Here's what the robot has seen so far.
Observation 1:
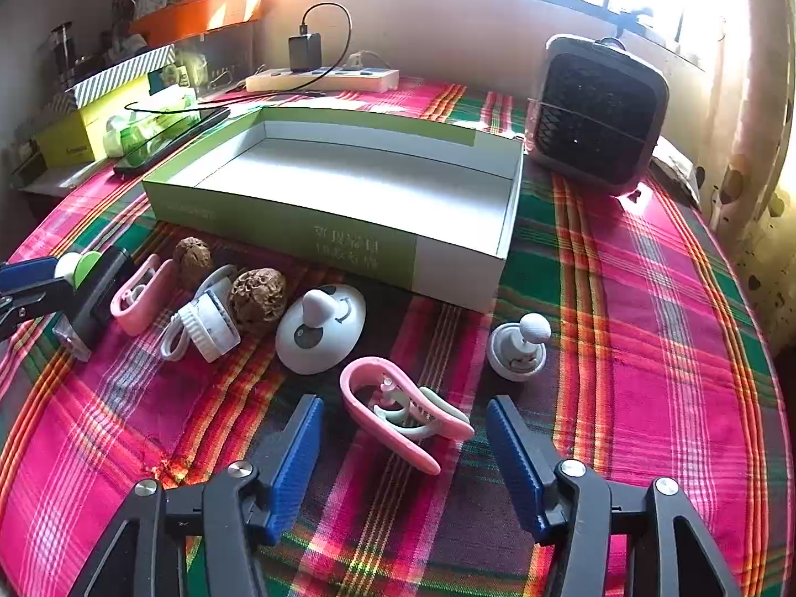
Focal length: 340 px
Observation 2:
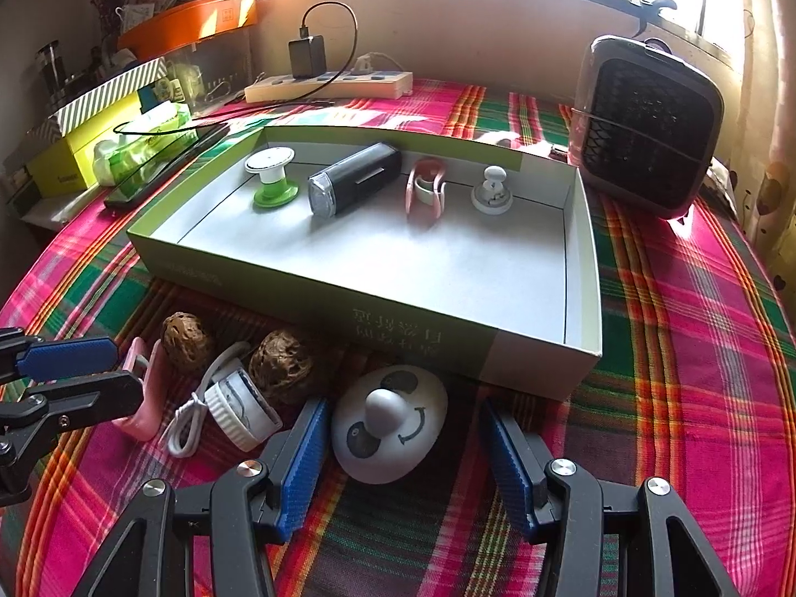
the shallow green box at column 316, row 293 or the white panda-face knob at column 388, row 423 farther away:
the shallow green box
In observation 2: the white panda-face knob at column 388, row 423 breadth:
1.3 centimeters
